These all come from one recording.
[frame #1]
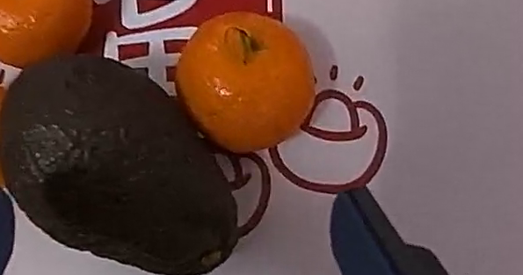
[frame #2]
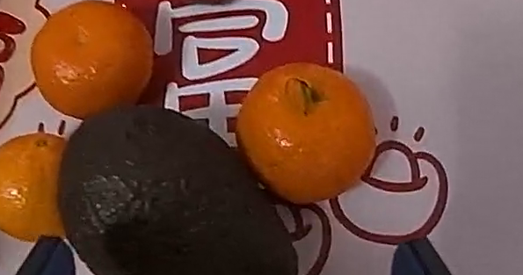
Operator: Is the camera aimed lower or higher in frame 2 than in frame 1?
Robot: Higher
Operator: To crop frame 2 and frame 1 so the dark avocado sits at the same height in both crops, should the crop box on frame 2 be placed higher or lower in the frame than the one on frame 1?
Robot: Lower
